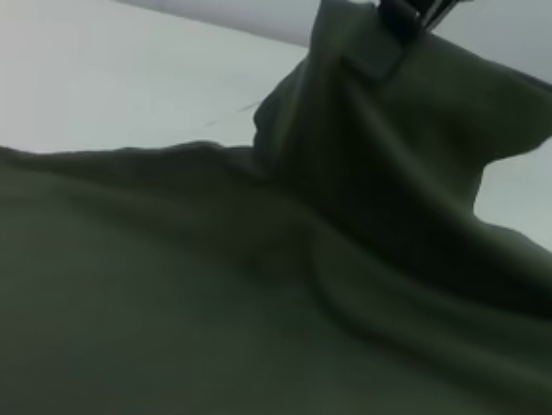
I want the one farther from the camera, the spot at 96,27 or the spot at 41,347.
the spot at 96,27
I want the one farther from the camera, the spot at 16,222 or the spot at 128,111.
the spot at 128,111
Tell me if the spot at 212,272 is nearer to the camera than 30 cm.
no
what depth is the spot at 2,238 at
Report lengths in cm. A rough figure will do.
about 56 cm
distance camera the spot at 226,173
Report lengths in cm. A rough figure will do.
about 61 cm
Estimate the true distance between the spot at 96,27 and the spot at 2,238. Report lengths in cm. A rough figure will do.
about 39 cm
The spot at 226,173 to the spot at 16,222, how far? Report lengths in cm. A rough figure will do.
about 11 cm
